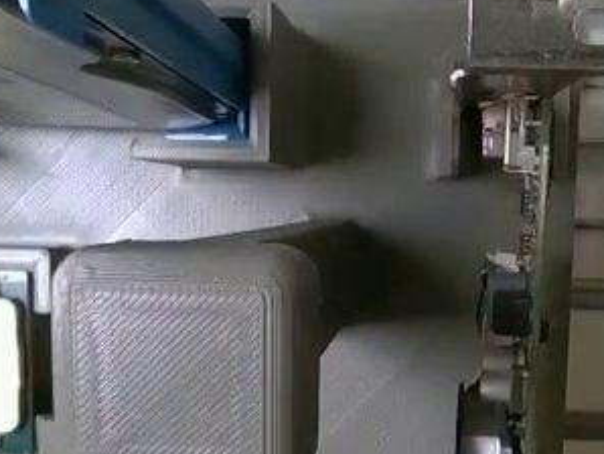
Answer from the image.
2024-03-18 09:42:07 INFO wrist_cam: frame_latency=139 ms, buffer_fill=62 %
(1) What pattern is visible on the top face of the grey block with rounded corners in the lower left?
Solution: Fine diagonal lines inside a border
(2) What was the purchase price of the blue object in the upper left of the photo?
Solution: The photo does not show what the blue object cost.
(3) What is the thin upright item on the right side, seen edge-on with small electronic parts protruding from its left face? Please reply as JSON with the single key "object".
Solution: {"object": "circuit board"}
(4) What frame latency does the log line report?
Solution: 139 ms
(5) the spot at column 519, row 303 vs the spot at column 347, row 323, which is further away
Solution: the spot at column 347, row 323
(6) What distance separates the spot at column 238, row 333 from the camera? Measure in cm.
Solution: approx. 8.8 cm
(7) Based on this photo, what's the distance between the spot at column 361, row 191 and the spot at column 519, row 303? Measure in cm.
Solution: approx. 8.5 cm
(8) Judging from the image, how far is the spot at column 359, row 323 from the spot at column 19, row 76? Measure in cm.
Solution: approx. 11.2 cm
